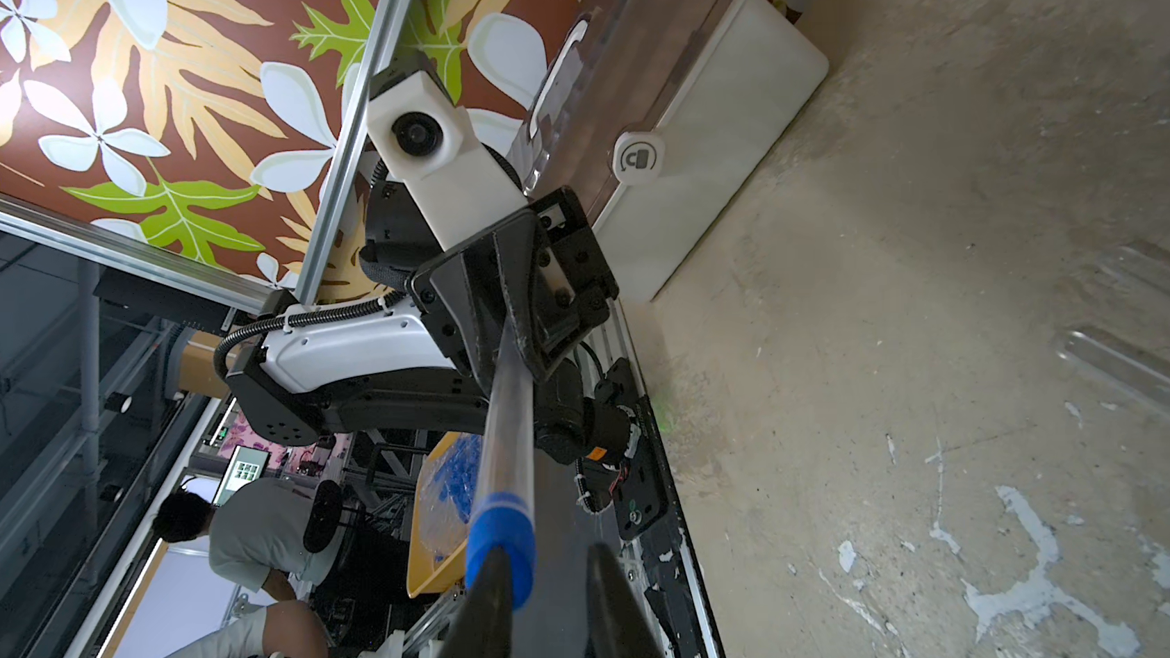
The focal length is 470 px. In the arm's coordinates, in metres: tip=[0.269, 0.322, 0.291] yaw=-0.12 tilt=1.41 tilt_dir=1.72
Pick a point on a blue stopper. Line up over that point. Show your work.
Blue stopper: at (499, 530)
Spot straight below the gripper: (548, 571)
Offset right in the picture ≈ 0.000 m
Offset up in the picture ≈ 0.005 m
Picture right, in the arm's axes = (cos(yaw), sin(yaw)) = (cos(-0.12), sin(-0.12)) = (0.993, -0.120)
Picture up, in the arm's axes = (-sin(yaw), cos(yaw)) = (0.120, 0.993)
Move = offset right × picture right + offset up × picture up = 0.000 × (0.993, -0.120) + 0.005 × (0.120, 0.993) = (0.001, 0.005) m
Goal = tip + move = (0.269, 0.322) + (0.001, 0.005) = (0.270, 0.327) m
Distance to move = √(0.001² + 0.005²) = 0.005 m
Lined up to begin with (within 0.02 m)? 0.005 < 0.02, so yes
